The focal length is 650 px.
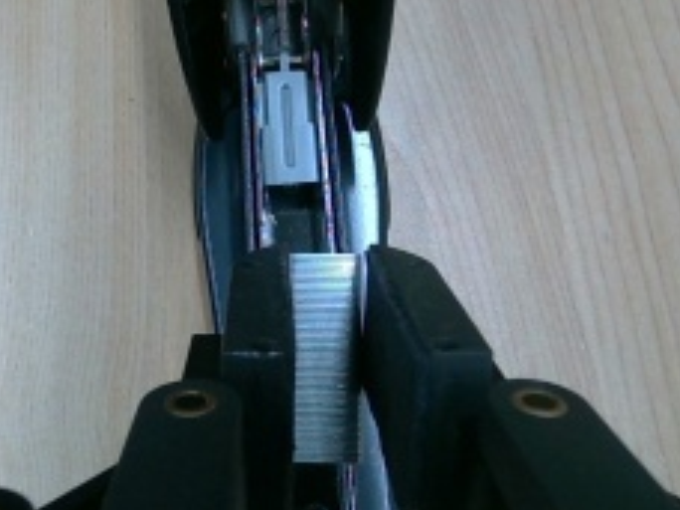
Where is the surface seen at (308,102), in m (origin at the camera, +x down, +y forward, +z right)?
(-0.035, 0.151, -0.008)

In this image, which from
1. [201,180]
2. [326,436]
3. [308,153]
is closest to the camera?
[326,436]

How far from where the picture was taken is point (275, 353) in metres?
0.075

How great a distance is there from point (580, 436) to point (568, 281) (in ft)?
0.421

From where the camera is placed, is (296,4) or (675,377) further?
(675,377)

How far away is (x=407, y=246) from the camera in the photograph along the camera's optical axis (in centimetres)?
18.8

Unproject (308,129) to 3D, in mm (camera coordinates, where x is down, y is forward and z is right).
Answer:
(-29, 150, -8)

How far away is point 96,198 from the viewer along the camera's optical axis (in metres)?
0.186

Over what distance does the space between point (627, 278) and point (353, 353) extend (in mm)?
117

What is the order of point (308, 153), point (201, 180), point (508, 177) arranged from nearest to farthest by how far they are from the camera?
point (308, 153) → point (201, 180) → point (508, 177)

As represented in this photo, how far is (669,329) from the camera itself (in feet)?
0.610

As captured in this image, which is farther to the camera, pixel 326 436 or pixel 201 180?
pixel 201 180

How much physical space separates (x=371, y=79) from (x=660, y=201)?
9.9 centimetres

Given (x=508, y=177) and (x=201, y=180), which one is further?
(x=508, y=177)

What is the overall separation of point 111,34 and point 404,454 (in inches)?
6.87

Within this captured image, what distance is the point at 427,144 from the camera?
197mm

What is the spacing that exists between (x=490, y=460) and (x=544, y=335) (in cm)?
12.1

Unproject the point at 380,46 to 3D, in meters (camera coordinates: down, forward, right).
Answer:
(-0.046, 0.145, 0.009)

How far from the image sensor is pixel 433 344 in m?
0.075

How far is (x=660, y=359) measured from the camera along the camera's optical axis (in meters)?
0.183

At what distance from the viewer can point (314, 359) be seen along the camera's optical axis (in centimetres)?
10.1

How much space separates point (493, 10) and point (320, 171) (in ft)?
0.332

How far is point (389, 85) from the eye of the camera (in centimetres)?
20.2
